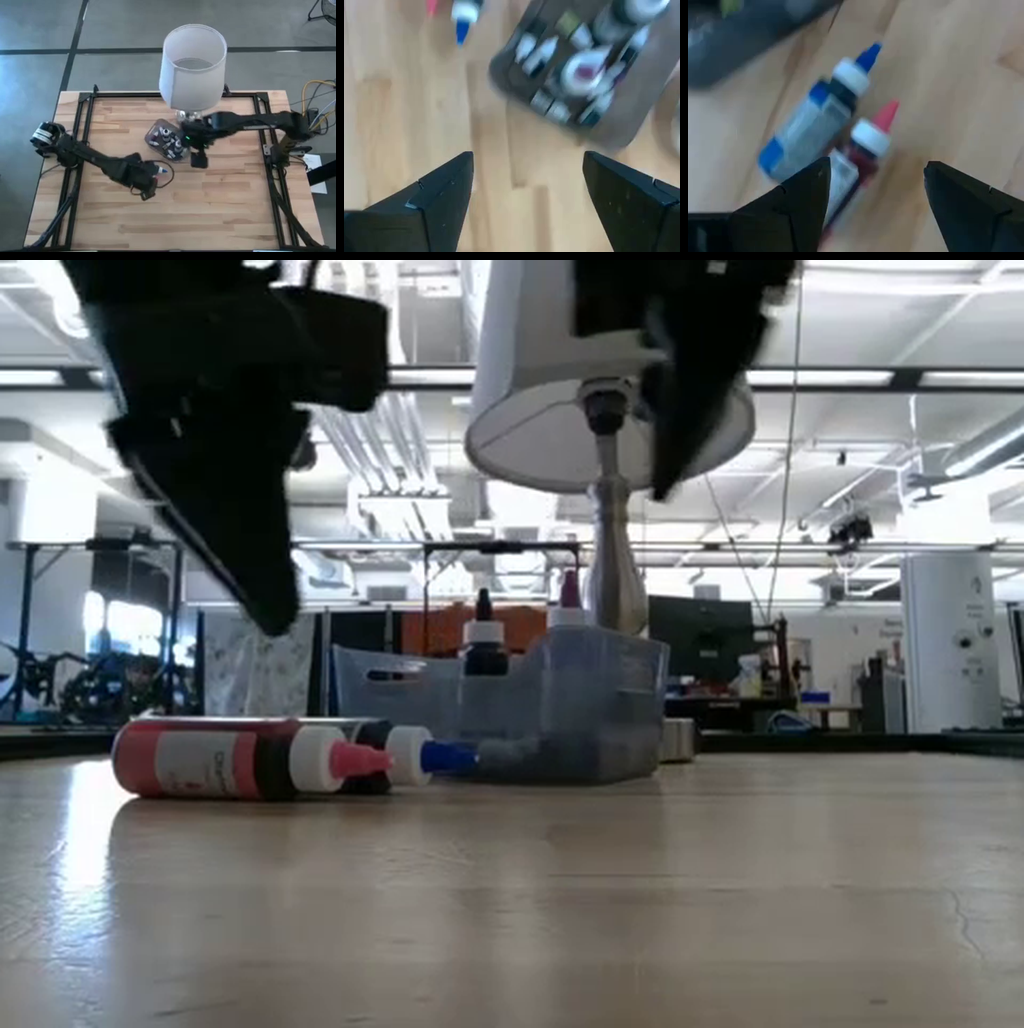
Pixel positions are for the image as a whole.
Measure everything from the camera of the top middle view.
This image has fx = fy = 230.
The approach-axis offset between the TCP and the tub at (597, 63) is 0.163 m.
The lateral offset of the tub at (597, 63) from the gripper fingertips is 0.082 m to the right.
